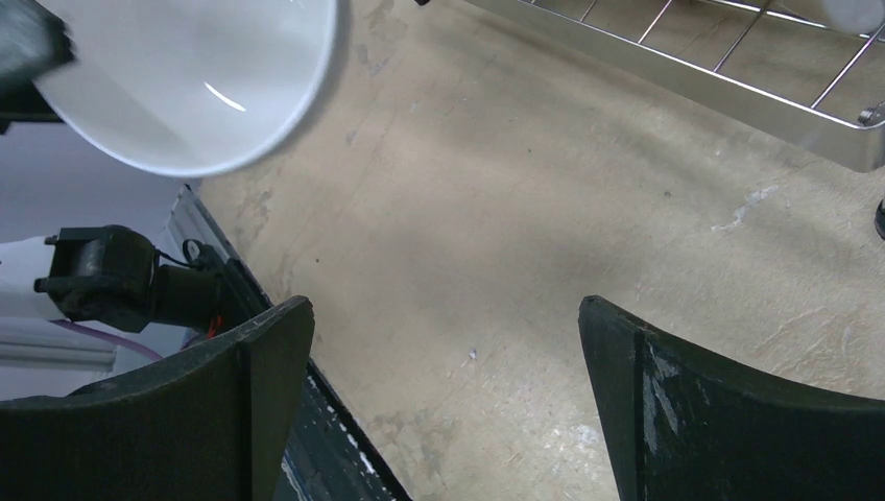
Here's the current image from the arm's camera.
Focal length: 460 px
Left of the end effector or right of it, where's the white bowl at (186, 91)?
left
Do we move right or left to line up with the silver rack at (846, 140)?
right
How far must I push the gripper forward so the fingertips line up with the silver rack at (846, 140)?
2.2 cm
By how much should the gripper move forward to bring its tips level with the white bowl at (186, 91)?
8.1 cm
